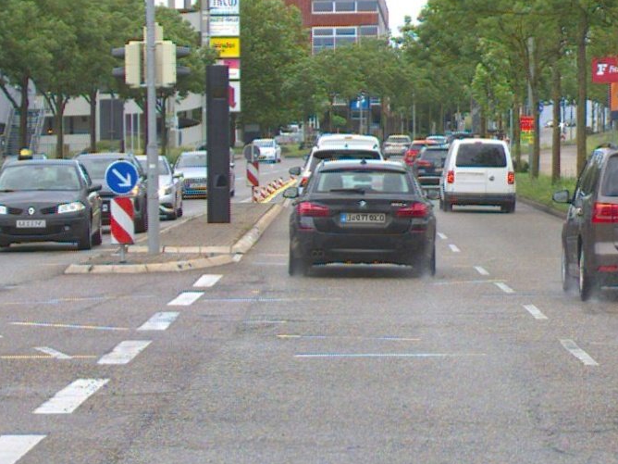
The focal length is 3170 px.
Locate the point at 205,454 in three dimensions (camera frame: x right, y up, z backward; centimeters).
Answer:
(-51, -108, -1564)

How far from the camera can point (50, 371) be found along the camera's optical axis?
2129cm

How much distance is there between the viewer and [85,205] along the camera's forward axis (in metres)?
49.8

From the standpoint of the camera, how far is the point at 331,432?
16.9 metres

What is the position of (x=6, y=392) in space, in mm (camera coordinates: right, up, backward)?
(-1843, -969, -19472)

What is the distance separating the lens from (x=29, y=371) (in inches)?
841

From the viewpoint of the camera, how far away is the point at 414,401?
1887 cm

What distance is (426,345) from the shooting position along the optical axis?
79.4 feet

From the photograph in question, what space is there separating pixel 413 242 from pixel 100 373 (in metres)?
17.6

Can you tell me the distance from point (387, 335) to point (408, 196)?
13451 mm

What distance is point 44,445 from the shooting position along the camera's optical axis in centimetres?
1609

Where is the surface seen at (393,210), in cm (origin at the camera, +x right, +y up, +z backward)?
(102, 25, -3840)

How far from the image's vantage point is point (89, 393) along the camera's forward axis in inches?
773

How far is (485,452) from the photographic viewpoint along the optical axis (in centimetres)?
1584
